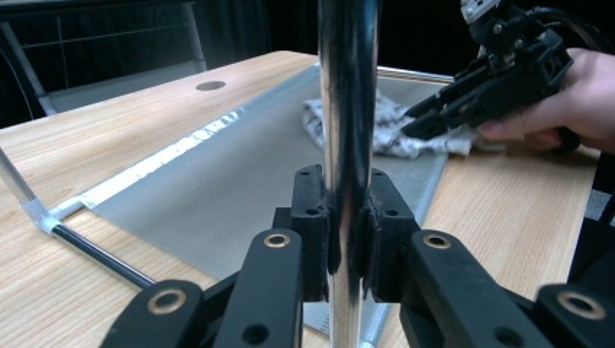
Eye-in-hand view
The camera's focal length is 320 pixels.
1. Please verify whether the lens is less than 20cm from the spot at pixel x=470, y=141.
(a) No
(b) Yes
(a) No
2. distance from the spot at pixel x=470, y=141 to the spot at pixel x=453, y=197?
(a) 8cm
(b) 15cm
(a) 8cm
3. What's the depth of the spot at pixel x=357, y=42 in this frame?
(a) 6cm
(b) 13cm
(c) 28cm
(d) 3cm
(a) 6cm
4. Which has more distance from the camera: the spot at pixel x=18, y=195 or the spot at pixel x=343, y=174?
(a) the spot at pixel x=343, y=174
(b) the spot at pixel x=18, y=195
(b) the spot at pixel x=18, y=195
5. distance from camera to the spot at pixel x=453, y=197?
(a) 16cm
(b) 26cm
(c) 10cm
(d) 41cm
(b) 26cm
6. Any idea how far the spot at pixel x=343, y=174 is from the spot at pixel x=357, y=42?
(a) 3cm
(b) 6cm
(a) 3cm
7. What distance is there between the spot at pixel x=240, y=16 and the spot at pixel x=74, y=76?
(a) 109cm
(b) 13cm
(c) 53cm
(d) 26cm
(a) 109cm
